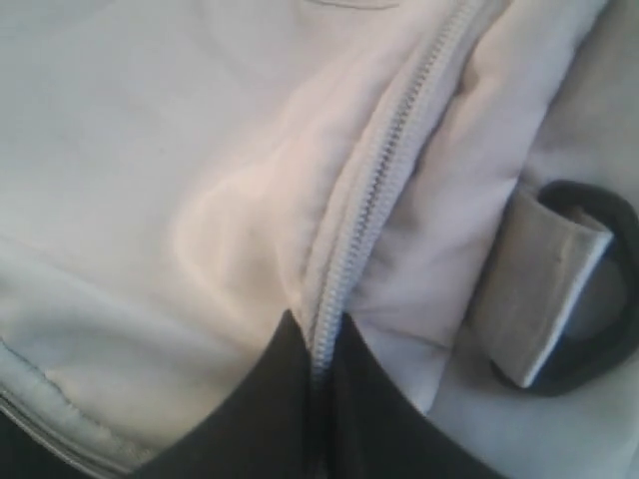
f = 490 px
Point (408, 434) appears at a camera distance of 0.07 meters.
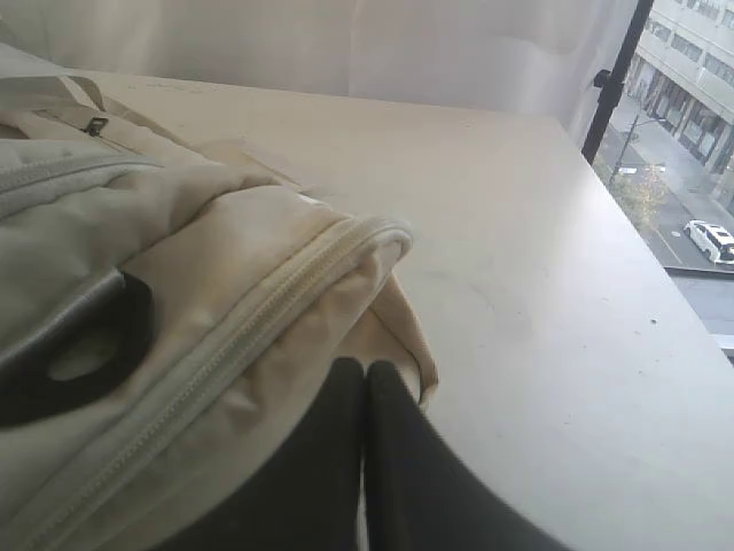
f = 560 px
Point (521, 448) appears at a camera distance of 0.30 meters.
